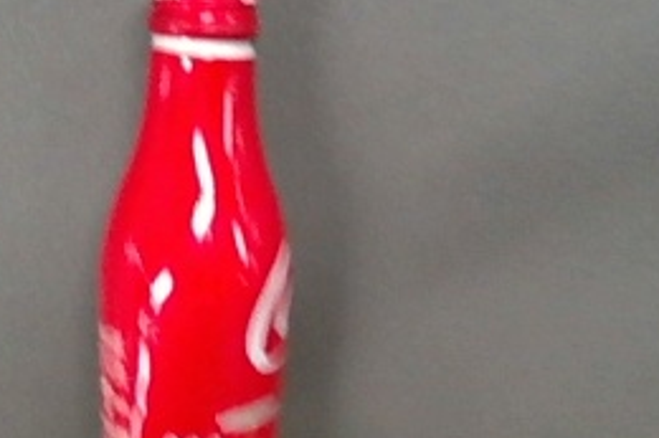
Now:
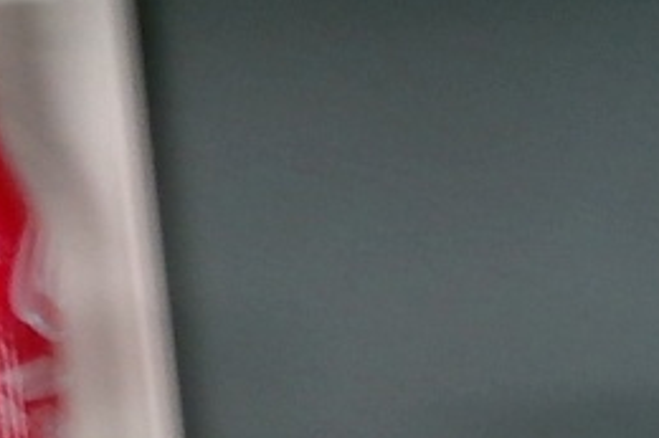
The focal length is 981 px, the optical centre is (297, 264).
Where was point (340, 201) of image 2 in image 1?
out of view
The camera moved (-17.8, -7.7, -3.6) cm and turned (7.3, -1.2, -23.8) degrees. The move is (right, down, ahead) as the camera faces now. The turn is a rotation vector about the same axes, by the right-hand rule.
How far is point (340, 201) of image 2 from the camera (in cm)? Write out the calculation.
Same point in image 1: out of view, so can't triangulate
Estimated depth ~ 31.3 cm
